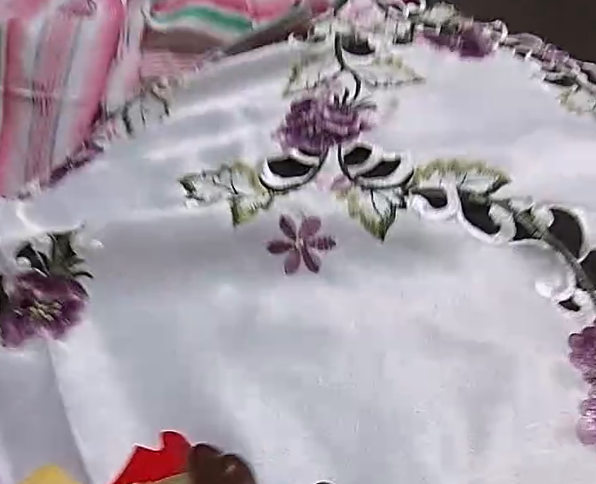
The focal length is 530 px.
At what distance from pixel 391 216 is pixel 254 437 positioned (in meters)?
0.115

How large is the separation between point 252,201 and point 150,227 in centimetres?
5.3

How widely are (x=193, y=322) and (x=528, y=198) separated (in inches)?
6.50

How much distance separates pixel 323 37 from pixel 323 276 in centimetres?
25.1

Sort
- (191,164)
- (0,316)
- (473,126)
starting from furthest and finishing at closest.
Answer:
1. (191,164)
2. (473,126)
3. (0,316)

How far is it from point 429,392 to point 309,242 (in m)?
0.088

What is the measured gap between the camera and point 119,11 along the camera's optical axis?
453 mm

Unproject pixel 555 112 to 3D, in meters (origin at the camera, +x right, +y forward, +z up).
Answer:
(0.162, 0.300, 0.092)

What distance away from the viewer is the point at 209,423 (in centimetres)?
19.1

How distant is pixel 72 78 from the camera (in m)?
0.429

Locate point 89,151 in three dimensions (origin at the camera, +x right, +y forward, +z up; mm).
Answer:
(-161, 396, 80)

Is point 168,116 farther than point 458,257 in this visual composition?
Yes

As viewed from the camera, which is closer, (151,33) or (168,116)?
(168,116)

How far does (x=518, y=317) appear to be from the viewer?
19.8 cm

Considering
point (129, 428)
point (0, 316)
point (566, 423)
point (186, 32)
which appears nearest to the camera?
point (566, 423)

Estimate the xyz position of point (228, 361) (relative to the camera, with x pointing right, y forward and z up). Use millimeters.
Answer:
(-29, 211, -49)

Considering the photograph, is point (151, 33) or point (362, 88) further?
point (151, 33)

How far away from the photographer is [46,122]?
43.6 cm

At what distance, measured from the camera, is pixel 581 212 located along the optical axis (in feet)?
0.713

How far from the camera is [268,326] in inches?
8.64

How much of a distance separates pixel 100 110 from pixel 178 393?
32.4 cm

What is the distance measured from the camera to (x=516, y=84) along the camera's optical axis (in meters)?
0.329

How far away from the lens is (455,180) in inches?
10.17
